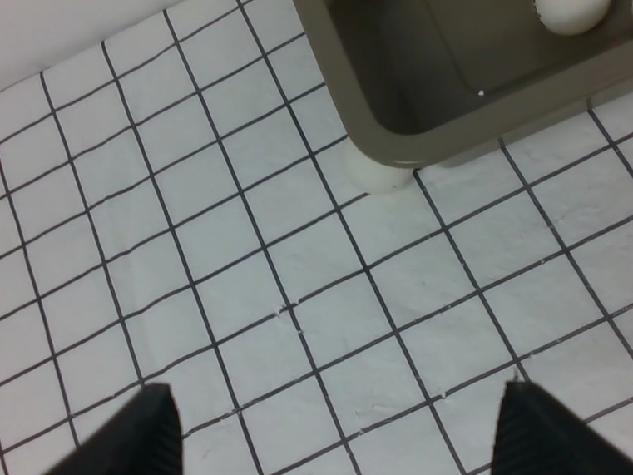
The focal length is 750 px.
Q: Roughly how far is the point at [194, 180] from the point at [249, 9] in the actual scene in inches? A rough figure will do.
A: roughly 5 inches
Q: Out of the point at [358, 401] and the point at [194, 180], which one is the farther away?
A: the point at [194, 180]
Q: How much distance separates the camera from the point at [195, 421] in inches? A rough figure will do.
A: roughly 16 inches
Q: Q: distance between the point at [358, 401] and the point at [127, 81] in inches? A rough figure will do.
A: roughly 10 inches
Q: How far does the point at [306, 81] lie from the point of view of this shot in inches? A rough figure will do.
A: roughly 18 inches
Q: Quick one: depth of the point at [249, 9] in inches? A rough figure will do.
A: roughly 19 inches
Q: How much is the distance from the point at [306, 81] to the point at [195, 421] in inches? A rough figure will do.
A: roughly 8 inches
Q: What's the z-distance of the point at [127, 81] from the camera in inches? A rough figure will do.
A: roughly 19 inches
